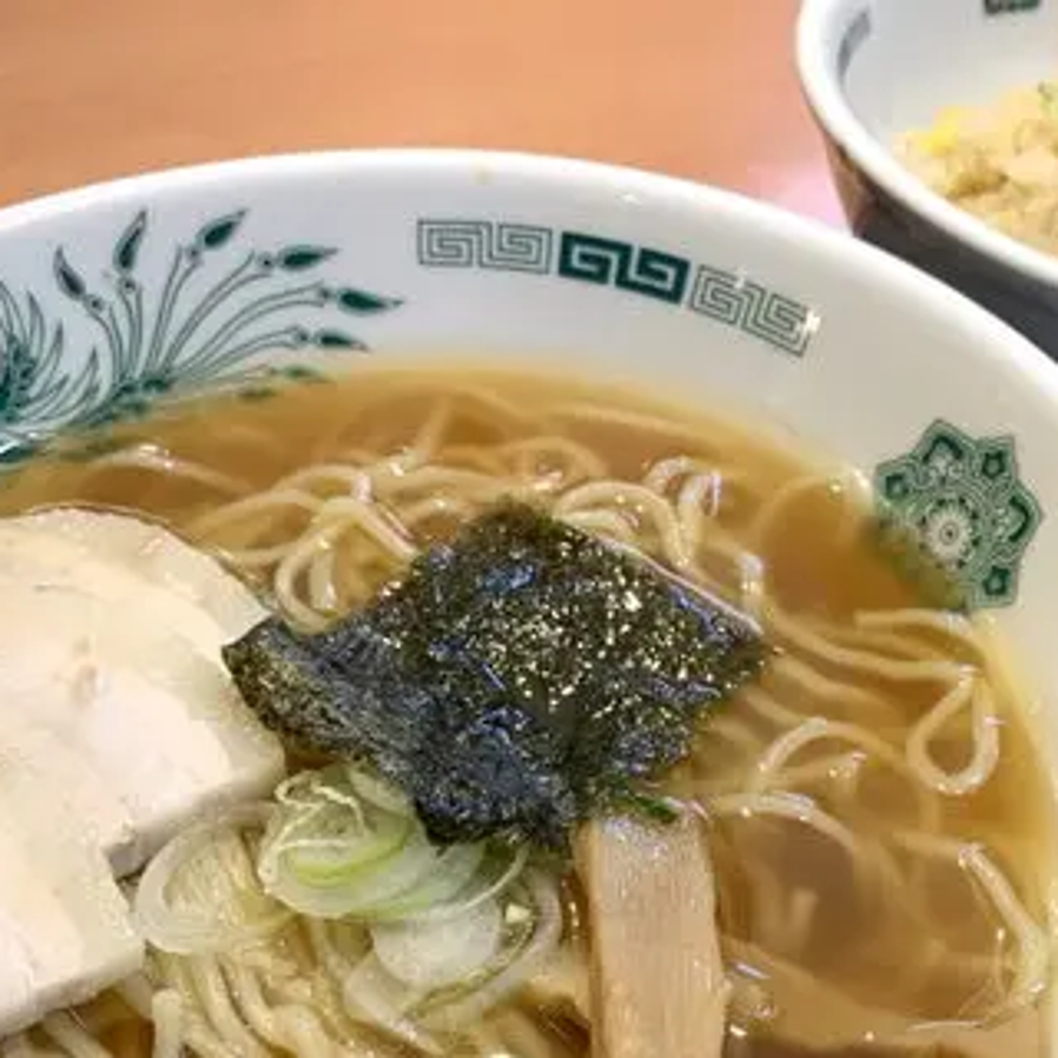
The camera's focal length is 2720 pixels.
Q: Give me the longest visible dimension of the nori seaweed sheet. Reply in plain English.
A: 66 mm.
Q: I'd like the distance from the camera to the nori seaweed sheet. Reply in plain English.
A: Estimated at 348 mm.
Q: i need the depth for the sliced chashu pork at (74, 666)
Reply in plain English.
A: Maybe 337 mm.
